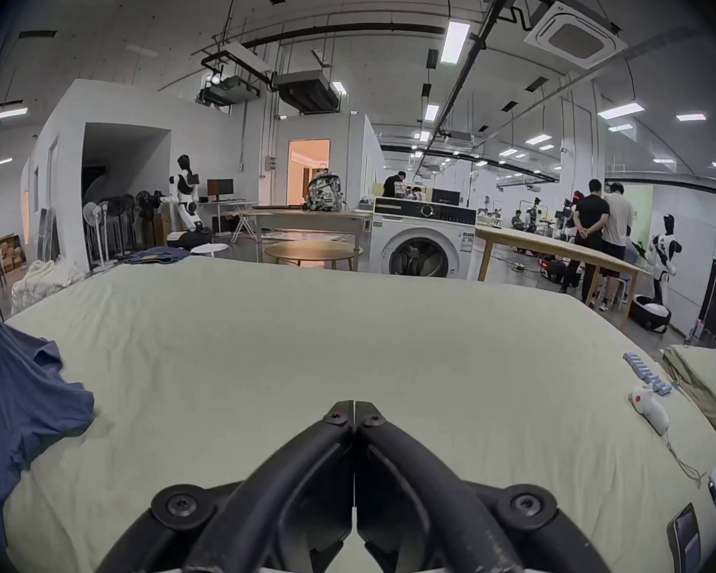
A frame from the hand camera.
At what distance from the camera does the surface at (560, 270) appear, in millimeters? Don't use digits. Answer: two thousand nine hundred eighty-one millimetres
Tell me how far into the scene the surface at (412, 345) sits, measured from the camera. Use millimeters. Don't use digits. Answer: four hundred seventy-one millimetres
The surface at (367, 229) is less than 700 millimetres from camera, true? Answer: no
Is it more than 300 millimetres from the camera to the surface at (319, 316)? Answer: yes
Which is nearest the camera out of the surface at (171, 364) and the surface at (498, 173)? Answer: the surface at (171, 364)
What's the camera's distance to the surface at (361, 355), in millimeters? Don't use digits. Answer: four hundred thirty-five millimetres
